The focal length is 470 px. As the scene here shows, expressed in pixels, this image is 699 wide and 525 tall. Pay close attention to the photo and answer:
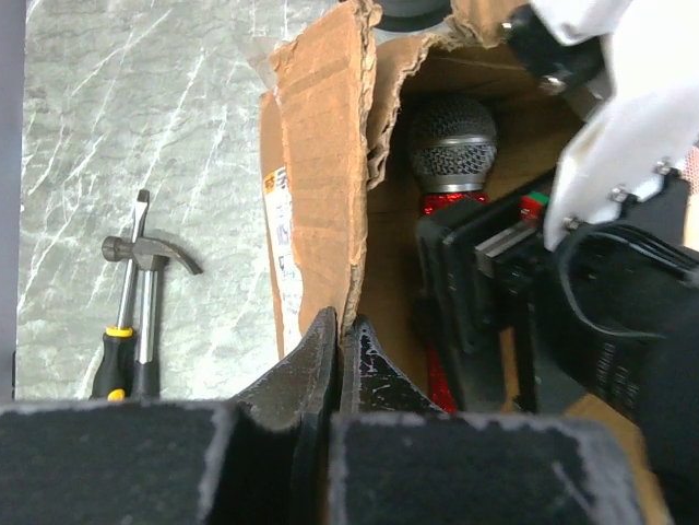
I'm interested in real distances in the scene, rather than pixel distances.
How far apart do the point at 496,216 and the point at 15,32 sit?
386mm

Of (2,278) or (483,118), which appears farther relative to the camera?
(2,278)

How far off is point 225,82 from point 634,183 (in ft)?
0.919

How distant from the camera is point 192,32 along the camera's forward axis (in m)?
0.335

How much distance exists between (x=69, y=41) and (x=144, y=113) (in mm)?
76

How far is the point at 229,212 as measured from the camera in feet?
1.108

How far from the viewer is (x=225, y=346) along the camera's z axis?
13.46 inches

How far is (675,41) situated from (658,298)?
6.5cm

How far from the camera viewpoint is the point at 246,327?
340 millimetres

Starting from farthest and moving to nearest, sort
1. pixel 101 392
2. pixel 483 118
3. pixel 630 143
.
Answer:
pixel 101 392 > pixel 483 118 > pixel 630 143

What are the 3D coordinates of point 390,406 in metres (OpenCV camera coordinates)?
(0.007, 0.023, 0.076)

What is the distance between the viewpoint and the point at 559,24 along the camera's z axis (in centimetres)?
11.1

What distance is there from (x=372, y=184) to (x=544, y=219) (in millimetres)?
52

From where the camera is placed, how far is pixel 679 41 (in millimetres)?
103

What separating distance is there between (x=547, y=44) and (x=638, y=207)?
0.199 feet

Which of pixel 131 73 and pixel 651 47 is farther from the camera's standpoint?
pixel 131 73

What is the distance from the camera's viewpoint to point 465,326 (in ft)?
0.518

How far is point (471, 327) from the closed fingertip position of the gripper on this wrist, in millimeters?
43

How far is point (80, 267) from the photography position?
0.349m

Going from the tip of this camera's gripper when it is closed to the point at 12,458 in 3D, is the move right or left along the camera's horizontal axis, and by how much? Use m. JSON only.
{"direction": "left", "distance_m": 0.023}

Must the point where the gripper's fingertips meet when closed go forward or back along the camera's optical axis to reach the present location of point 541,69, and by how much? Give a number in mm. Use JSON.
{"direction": "back", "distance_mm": 28}

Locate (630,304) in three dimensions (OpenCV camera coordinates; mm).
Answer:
(80, 12, 130)

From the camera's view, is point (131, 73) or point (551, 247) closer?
point (551, 247)

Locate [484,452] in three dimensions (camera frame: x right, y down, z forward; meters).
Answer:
(0.009, 0.013, 0.032)

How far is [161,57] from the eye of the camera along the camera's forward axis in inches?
13.30

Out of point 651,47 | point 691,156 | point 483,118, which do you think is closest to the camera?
point 651,47

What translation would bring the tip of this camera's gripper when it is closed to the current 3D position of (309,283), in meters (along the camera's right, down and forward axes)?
(-0.013, -0.011, 0.014)
